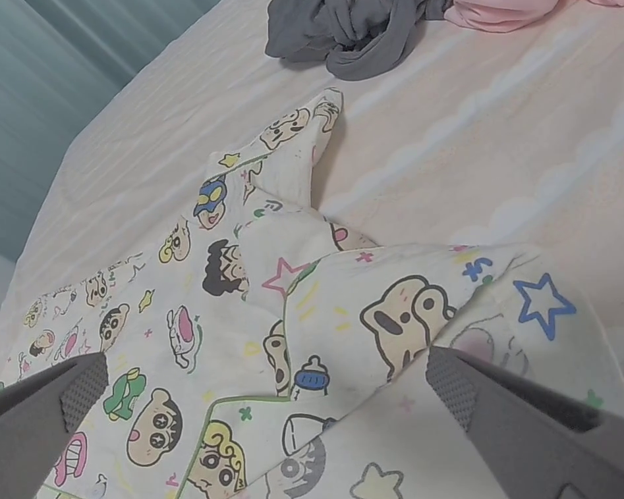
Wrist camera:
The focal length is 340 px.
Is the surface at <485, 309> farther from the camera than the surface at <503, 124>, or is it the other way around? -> surface at <503, 124>
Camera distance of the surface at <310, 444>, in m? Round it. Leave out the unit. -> 0.16
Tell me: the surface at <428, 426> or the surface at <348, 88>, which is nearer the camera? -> surface at <428, 426>
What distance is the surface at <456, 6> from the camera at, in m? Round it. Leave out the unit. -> 0.24
